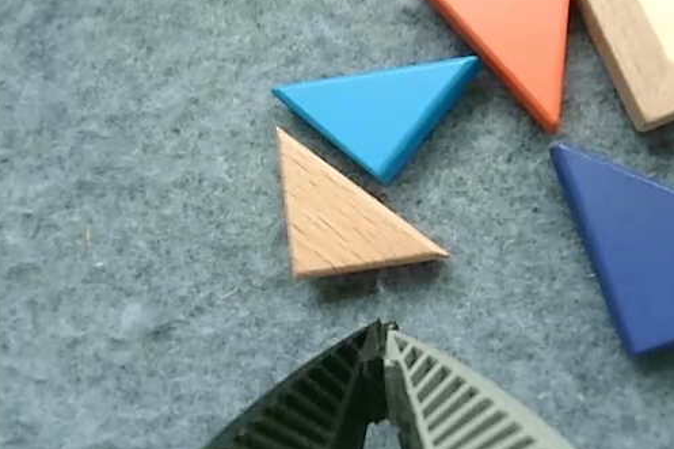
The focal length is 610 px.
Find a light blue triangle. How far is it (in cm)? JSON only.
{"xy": [377, 115], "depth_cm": 13.4}
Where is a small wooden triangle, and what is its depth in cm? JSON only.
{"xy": [343, 231], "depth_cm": 13.3}
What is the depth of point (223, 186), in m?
0.149
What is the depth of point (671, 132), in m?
0.134
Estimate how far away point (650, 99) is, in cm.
12.6
